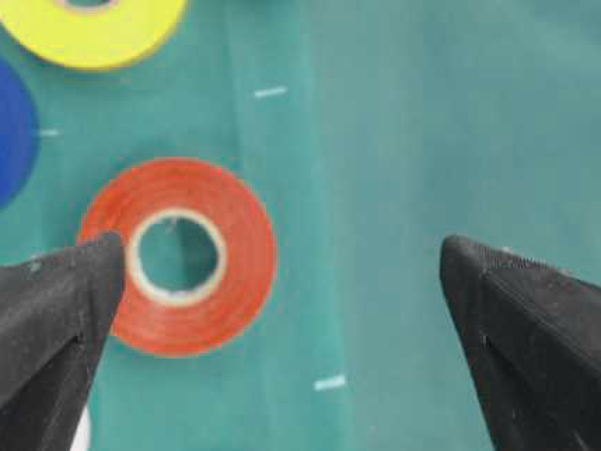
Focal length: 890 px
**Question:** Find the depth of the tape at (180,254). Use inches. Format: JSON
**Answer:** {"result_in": 14.0}

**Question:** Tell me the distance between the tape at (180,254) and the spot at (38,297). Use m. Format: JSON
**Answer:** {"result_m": 0.245}

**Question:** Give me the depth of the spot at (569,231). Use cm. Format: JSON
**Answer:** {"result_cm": 38.1}

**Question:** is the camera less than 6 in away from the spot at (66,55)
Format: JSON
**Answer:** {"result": false}

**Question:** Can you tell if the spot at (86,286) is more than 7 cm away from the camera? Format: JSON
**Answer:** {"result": true}

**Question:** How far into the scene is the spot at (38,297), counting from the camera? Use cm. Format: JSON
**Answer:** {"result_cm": 11.2}

